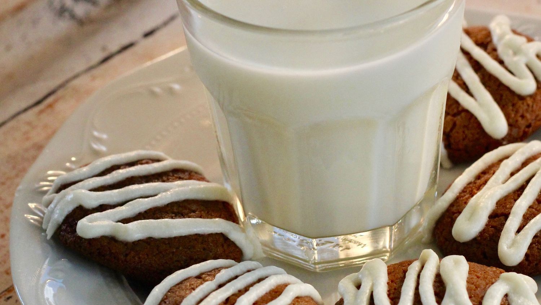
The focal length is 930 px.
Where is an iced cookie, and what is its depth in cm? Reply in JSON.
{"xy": [144, 216], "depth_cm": 26.2}
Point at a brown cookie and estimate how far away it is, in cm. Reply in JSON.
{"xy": [152, 249], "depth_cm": 25.8}
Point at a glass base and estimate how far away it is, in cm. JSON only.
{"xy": [341, 244], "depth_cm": 27.5}
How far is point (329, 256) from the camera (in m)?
0.28
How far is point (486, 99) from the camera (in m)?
0.29
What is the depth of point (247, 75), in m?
0.24
